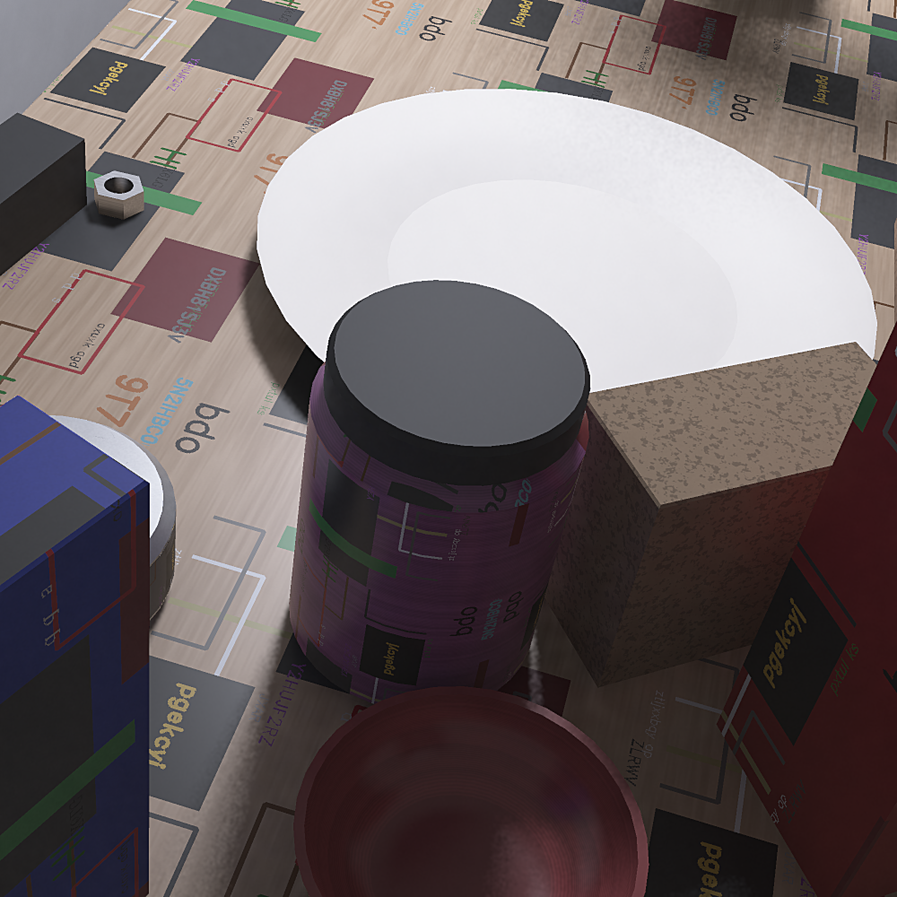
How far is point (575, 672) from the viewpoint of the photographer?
1.611 ft

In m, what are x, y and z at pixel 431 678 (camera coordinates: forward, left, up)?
(0.452, 0.005, -0.070)

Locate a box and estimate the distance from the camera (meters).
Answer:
(696, 506), 0.435 meters

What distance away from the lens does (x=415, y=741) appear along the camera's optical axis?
17.55 inches

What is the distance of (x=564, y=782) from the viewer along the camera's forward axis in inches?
17.42

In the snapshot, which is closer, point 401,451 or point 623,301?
point 401,451

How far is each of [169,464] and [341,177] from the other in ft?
0.60

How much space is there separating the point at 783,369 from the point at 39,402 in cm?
26.9

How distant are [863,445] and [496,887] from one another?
16.3cm

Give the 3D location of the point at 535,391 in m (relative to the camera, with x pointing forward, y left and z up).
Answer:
(0.411, -0.024, 0.016)

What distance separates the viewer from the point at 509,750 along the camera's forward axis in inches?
17.67

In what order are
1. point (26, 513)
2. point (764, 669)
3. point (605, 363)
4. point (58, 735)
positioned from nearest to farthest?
point (26, 513) → point (58, 735) → point (764, 669) → point (605, 363)

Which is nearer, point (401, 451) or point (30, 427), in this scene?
point (30, 427)

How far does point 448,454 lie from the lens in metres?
0.39

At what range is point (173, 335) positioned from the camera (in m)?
0.58

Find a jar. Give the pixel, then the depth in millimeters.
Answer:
(434, 487), 401 millimeters

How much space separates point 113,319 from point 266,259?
0.215ft

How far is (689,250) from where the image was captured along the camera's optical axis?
670mm

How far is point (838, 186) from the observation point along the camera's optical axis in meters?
0.74
